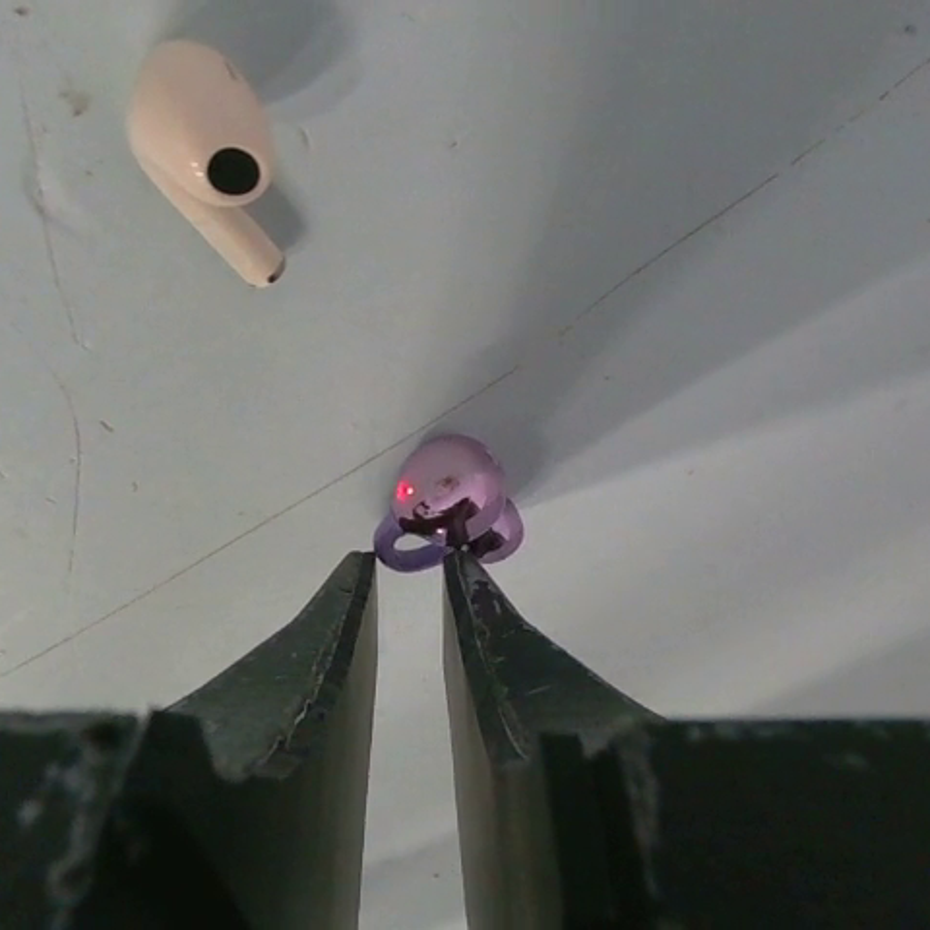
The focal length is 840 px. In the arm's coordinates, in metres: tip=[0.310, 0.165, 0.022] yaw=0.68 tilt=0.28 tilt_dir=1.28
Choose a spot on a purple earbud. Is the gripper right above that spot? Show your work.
Purple earbud: at (454, 508)
Going straight down, the gripper lands at: (404, 551)
Gap right in the image ≈ 0.009 m
Gap up in the image ≈ 0.011 m
Image right, in the arm's axes = (cos(yaw), sin(yaw)) = (cos(0.68), sin(0.68)) = (0.778, 0.629)
Image up, in the arm's axes = (-sin(yaw), cos(yaw)) = (-0.629, 0.778)
Move = gap right × image right + gap up × image up = 0.009 × (0.778, 0.629) + 0.011 × (-0.629, 0.778) = (0.000, 0.014) m
Target = tip + move = (0.310, 0.165) + (0.000, 0.014) = (0.310, 0.179) m
Distance to move = √(0.000² + 0.014²) = 0.014 m
Lined up (within 0.02 m)? 0.014 < 0.02, so yes
